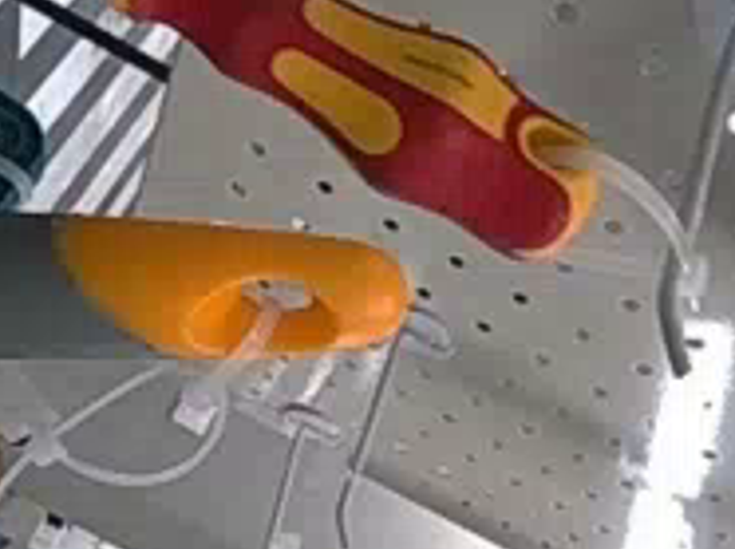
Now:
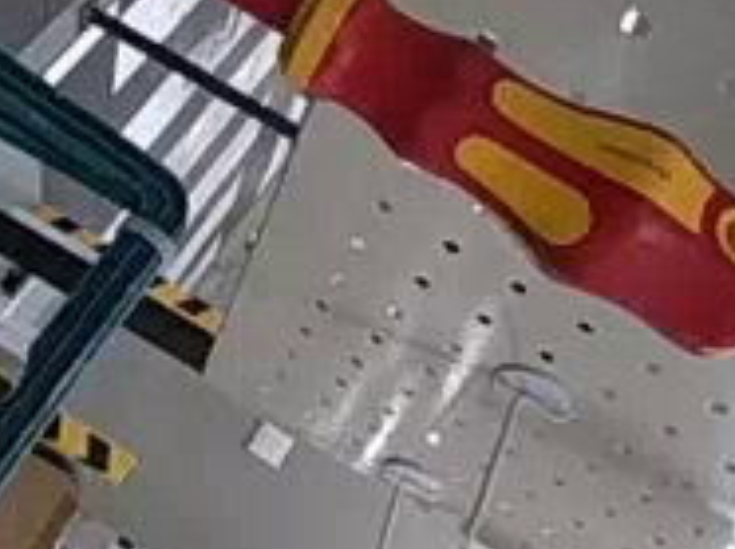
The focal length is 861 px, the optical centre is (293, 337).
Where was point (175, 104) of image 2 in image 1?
[85, 70]
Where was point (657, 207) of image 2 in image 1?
[461, 114]
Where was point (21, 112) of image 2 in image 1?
out of view
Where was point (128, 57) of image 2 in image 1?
[33, 21]
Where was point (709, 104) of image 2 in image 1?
[545, 34]
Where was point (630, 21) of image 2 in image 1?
out of view
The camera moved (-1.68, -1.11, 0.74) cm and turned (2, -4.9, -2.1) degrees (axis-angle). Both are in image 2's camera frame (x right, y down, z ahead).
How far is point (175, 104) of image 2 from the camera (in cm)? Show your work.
Same point in image 1: (85, 70)
Lens distortion: small
Corrected for the turn = (85, 70) rotated by (-2, 4.9, 2.1) degrees = (172, 101)
Shift in x = 172 − 175 = -3 px, too small to triangulate
Estimated depth ≈ 307.8 cm
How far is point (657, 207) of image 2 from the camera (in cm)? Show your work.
Same point in image 1: (461, 114)
Lens distortion: small
Corrected for the turn = (461, 114) rotated by (-2, 4.9, 2.1) degrees = (545, 149)
Shift in x = 545 − 657 = -112 px
Pixels from centre = 545 − 293 = 252 px
Depth = (focal length × move right − pixels from centre × move ahead) / shift = (861 × (-1.68) − 252 × 0.74) / (-112) = (-1446.48 − 186.48) / (-112) = -1632.96 / (-112) = 14.6 cm
